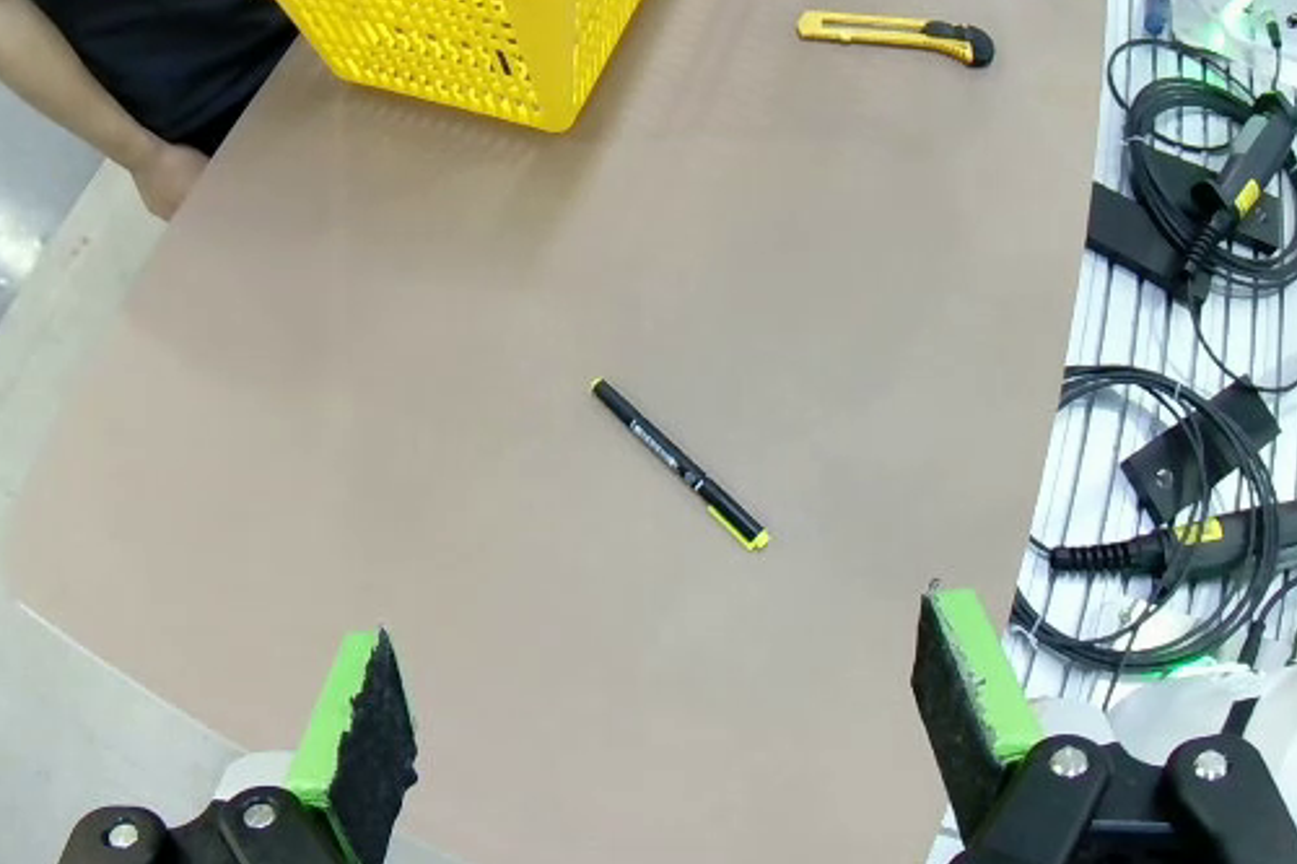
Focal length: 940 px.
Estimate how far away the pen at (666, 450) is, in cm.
53.4
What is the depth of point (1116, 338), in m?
0.685
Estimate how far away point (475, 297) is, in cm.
57.5
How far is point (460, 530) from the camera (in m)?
0.513
